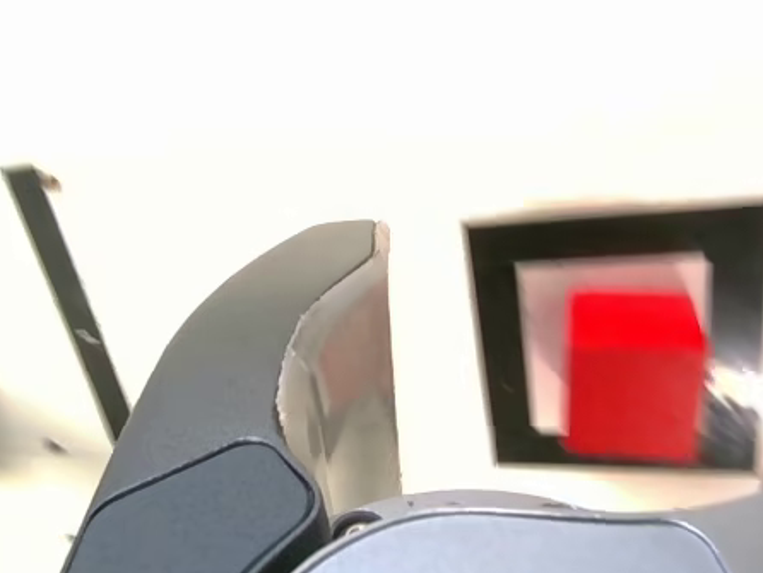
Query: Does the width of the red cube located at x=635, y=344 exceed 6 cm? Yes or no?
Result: no
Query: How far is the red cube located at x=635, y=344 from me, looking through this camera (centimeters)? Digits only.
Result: 19.8
